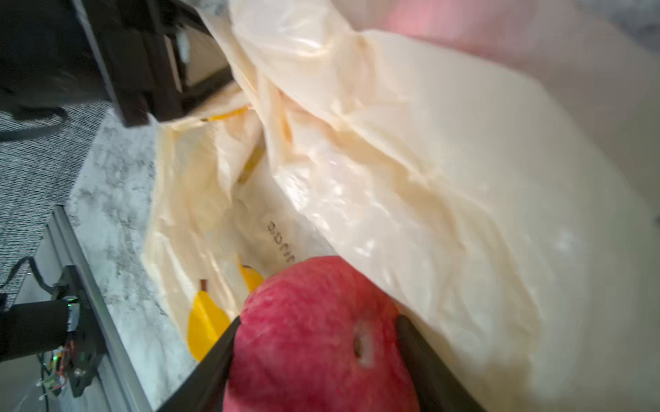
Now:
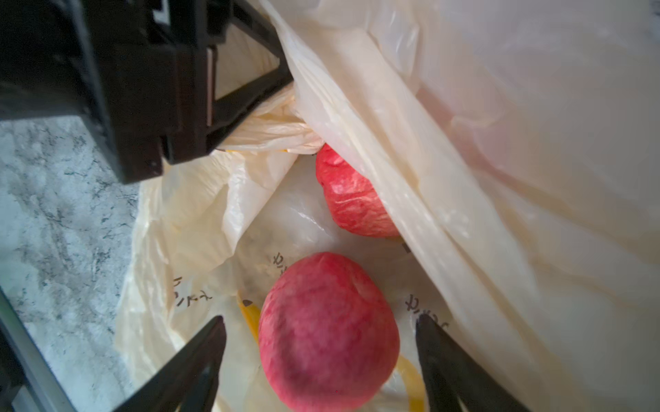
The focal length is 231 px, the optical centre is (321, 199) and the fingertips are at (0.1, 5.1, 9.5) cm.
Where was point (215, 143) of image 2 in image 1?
[190, 107]
